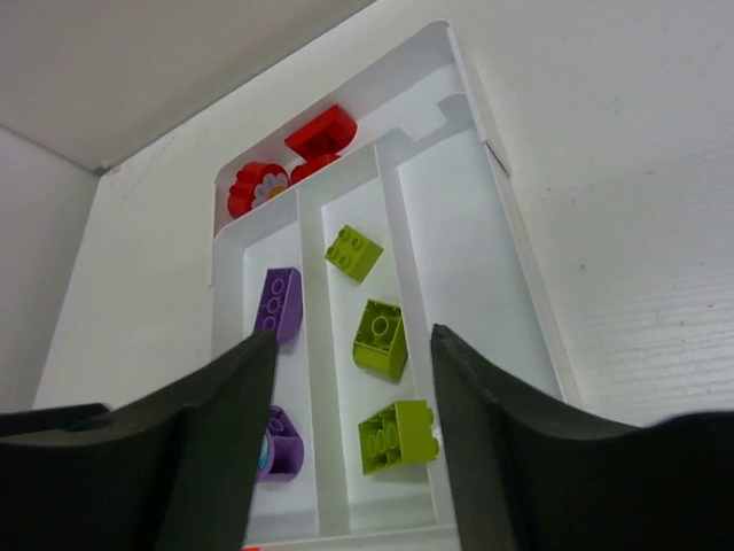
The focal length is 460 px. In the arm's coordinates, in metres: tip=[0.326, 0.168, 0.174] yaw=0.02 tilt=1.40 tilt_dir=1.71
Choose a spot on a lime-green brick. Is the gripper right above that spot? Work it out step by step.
Lime-green brick: pixel (396, 436)
Going straight down, the gripper lands at: (513, 411)
Gap right in the image: about -0.050 m
Gap up in the image: about -0.014 m
Image right, in the arm's axes = (cos(yaw), sin(yaw)) = (cos(0.02), sin(0.02)) = (1.000, 0.020)
Image up, in the arm's axes = (-sin(yaw), cos(yaw)) = (-0.020, 1.000)
Move = gap right * image right + gap up * image up = -0.050 * (1.000, 0.020) + (-0.014) * (-0.020, 1.000) = (-0.050, -0.015) m
New position = tip + move = (0.326, 0.168) + (-0.050, -0.015) = (0.276, 0.153) m
Length of the move = sqrt((-0.050)^2 + (-0.015)^2) = 0.052 m
Lined up (within 0.02 m)? 0.052 >= 0.02, so no
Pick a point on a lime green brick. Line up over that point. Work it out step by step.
Lime green brick: pixel (381, 349)
Going straight down, the gripper lands at: (513, 411)
Gap right in the image: about -0.073 m
Gap up in the image: about 0.045 m
Image right, in the arm's axes = (cos(yaw), sin(yaw)) = (cos(0.02), sin(0.02)) = (1.000, 0.020)
Image up, in the arm's axes = (-sin(yaw), cos(yaw)) = (-0.020, 1.000)
Move = gap right * image right + gap up * image up = -0.073 * (1.000, 0.020) + 0.045 * (-0.020, 1.000) = (-0.074, 0.044) m
New position = tip + move = (0.326, 0.168) + (-0.074, 0.044) = (0.252, 0.212) m
Length of the move = sqrt((-0.074)^2 + 0.044^2) = 0.086 m
Lined up already (within 0.02 m)? 0.086 >= 0.02, so no
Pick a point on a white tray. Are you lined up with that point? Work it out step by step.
White tray: pixel (414, 184)
Going straight down, the gripper lands at: (513, 411)
Gap right in the image: about -0.044 m
Gap up in the image: about 0.176 m
Image right, in the arm's axes = (cos(yaw), sin(yaw)) = (cos(0.02), sin(0.02)) = (1.000, 0.020)
Image up, in the arm's axes = (-sin(yaw), cos(yaw)) = (-0.020, 1.000)
Move = gap right * image right + gap up * image up = -0.044 * (1.000, 0.020) + 0.176 * (-0.020, 1.000) = (-0.048, 0.175) m
New position = tip + move = (0.326, 0.168) + (-0.048, 0.175) = (0.278, 0.343) m
Length of the move = sqrt((-0.048)^2 + 0.175^2) = 0.181 m
Lined up (within 0.02 m)? 0.181 >= 0.02, so no
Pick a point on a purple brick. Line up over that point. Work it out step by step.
Purple brick: pixel (281, 454)
Going straight down, the gripper lands at: (513, 411)
Gap right in the image: about -0.159 m
Gap up in the image: about -0.013 m
Image right, in the arm's axes = (cos(yaw), sin(yaw)) = (cos(0.02), sin(0.02)) = (1.000, 0.020)
Image up, in the arm's axes = (-sin(yaw), cos(yaw)) = (-0.020, 1.000)
Move = gap right * image right + gap up * image up = -0.159 * (1.000, 0.020) + (-0.013) * (-0.020, 1.000) = (-0.159, -0.016) m
New position = tip + move = (0.326, 0.168) + (-0.159, -0.016) = (0.167, 0.152) m
Length of the move = sqrt((-0.159)^2 + (-0.016)^2) = 0.160 m
Lined up already (within 0.02 m)? 0.160 >= 0.02, so no
